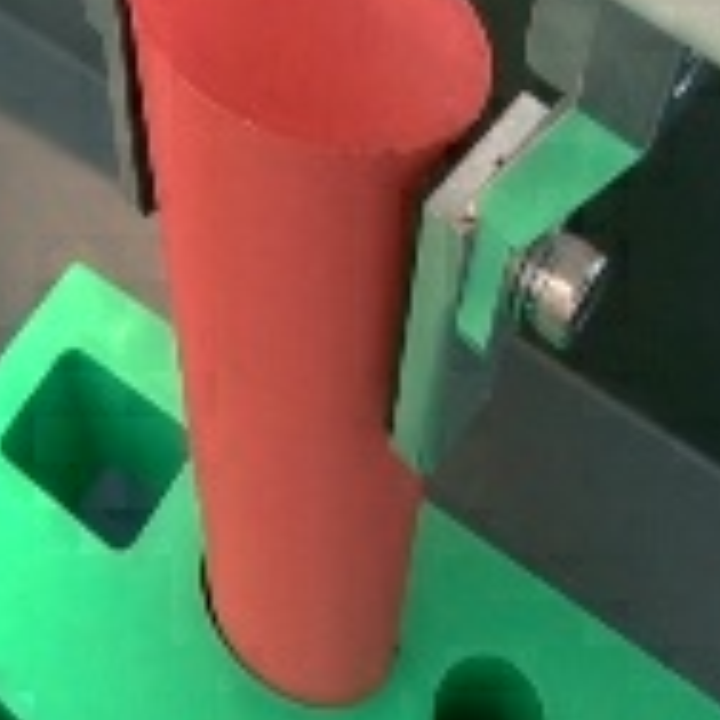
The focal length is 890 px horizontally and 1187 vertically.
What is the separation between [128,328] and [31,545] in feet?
0.200

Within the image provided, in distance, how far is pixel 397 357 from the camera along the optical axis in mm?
143

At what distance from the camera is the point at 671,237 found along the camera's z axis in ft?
0.889

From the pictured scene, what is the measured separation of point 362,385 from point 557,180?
0.138 ft

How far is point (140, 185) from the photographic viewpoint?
15.1cm

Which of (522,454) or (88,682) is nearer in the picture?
(88,682)

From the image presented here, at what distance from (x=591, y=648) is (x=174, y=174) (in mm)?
146

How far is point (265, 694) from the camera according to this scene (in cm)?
21.7

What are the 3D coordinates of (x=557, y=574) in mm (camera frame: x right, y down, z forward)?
(61, 51, 288)

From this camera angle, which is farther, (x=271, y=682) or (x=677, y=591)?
(x=677, y=591)

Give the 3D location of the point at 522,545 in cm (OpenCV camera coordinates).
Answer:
(5.2, 4.5, 29.2)

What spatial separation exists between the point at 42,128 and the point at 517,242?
1.067 feet

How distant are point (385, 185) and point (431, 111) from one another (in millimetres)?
10

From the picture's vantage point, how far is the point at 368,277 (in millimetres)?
130

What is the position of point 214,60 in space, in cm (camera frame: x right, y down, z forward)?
(-2.0, -3.0, 12.1)

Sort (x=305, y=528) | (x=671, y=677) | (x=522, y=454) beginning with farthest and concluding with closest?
(x=522, y=454), (x=671, y=677), (x=305, y=528)

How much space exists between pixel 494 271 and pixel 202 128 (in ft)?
0.134

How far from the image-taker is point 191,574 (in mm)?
233

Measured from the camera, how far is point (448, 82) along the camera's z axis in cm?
12.8

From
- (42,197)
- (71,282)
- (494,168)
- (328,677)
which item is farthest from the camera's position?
(42,197)

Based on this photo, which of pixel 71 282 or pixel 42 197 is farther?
pixel 42 197

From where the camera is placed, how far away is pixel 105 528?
0.295 m

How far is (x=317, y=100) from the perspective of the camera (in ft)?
0.397
